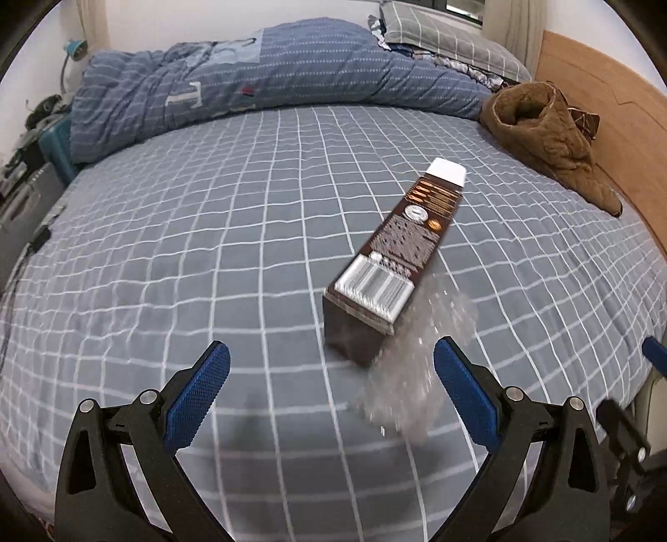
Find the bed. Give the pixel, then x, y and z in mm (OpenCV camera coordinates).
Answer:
[209,234], at (-155, -51, 297)

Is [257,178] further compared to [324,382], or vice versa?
[257,178]

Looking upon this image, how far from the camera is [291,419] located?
176mm

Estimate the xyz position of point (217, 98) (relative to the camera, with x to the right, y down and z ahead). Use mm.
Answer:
(-328, -511, 562)

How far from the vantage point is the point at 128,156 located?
536mm

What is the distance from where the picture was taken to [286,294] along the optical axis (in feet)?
0.800

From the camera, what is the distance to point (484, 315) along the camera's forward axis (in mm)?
227

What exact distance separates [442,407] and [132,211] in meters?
0.526

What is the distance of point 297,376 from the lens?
199mm

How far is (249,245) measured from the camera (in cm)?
28.5

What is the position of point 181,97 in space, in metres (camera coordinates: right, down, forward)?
(-0.444, -0.527, 0.531)

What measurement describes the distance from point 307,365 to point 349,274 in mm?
99

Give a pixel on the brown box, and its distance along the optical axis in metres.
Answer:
[396,267], 0.152 metres

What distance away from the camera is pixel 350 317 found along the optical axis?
142 millimetres

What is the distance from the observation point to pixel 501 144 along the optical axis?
20.85 inches

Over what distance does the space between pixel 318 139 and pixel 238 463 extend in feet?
1.826

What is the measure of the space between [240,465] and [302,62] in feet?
2.712

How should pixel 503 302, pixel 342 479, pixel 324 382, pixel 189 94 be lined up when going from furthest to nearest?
pixel 189 94 → pixel 503 302 → pixel 324 382 → pixel 342 479
